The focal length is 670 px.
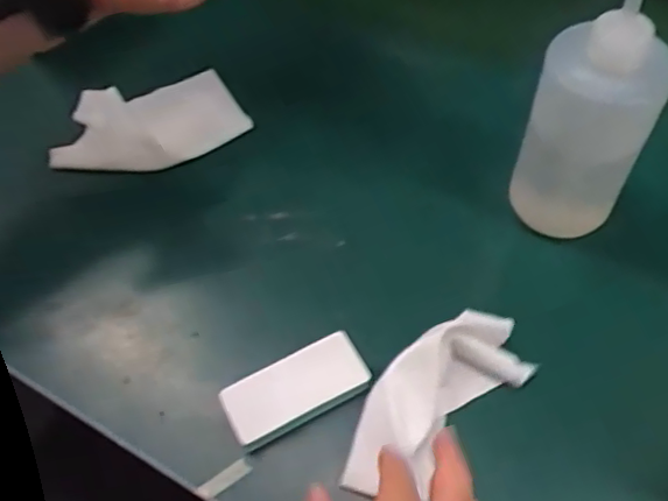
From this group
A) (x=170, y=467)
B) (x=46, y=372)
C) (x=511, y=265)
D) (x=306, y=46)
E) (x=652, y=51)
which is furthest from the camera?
(x=306, y=46)

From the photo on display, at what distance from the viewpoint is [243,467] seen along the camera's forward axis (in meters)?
0.417

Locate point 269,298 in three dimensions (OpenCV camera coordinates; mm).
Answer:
(-52, 39, 540)

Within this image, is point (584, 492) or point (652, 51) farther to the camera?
point (584, 492)

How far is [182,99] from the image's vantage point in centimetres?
56.9

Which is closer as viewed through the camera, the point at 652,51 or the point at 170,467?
the point at 652,51

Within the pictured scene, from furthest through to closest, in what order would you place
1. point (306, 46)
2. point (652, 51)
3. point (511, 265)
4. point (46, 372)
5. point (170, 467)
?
point (306, 46) → point (511, 265) → point (46, 372) → point (170, 467) → point (652, 51)

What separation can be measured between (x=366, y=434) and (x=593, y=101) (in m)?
0.242

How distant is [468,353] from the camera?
1.429ft

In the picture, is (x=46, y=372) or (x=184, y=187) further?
(x=184, y=187)

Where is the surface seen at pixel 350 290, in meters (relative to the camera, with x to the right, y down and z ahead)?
(0.013, 0.033, 0.543)

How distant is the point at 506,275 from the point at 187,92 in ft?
1.017

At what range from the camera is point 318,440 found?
1.382ft

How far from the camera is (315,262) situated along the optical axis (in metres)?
0.519

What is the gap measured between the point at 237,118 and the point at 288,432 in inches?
10.55

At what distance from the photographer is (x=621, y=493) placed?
413mm

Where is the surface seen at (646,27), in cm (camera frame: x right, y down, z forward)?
(17.6, -12.6, 37.8)

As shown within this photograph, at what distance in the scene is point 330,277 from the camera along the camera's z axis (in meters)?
0.532

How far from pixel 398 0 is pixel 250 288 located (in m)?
0.424

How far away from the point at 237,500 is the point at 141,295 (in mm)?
177

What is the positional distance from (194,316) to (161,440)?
0.428 ft

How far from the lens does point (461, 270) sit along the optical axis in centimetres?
53.8

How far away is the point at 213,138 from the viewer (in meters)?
0.554
